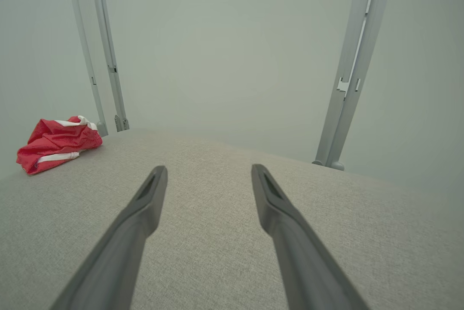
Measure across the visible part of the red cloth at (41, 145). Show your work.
Actual span ~ 15.8 cm
Edges: (17, 156), (87, 126)
Span in the image = sqrt((87 - 17)**2 + (156 - 126)**2) = 76 px
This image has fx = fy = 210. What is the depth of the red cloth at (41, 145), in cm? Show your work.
Distance from the camera = focal length * actual span / span in the image = 210 * 15.8 / 76 = 43.7 cm
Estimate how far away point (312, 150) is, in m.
0.707
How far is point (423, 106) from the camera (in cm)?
51.3
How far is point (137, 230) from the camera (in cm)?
7.4
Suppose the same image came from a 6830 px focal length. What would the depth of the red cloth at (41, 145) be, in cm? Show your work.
Distance from the camera = focal length * actual span / span in the image = 6830 * 15.8 / 76 = 1419.9 cm
